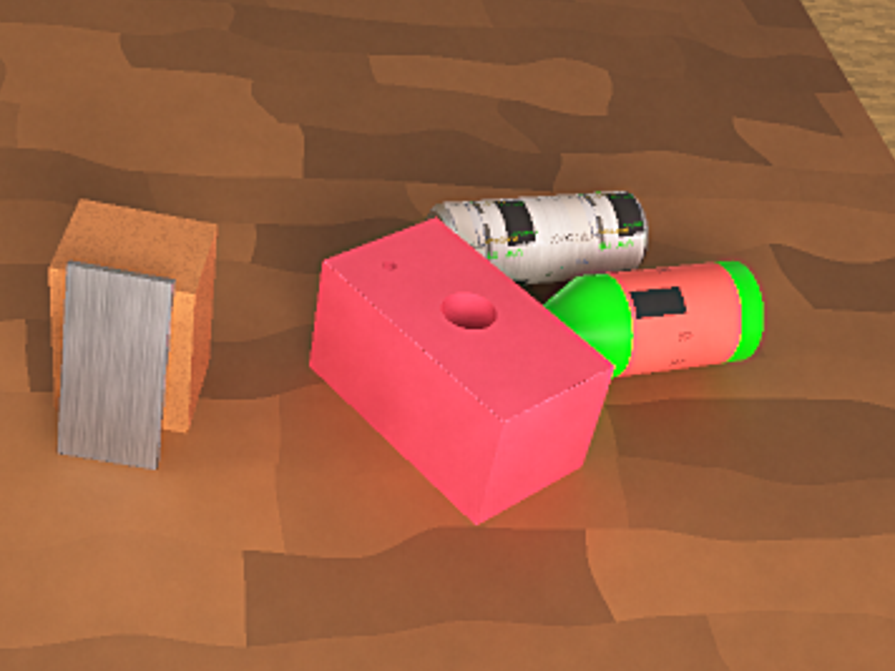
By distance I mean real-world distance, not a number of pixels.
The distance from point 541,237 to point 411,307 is 15 centimetres.
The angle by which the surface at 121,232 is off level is 0 degrees.
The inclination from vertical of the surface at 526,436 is 0 degrees.
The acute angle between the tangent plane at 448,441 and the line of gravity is 0 degrees.
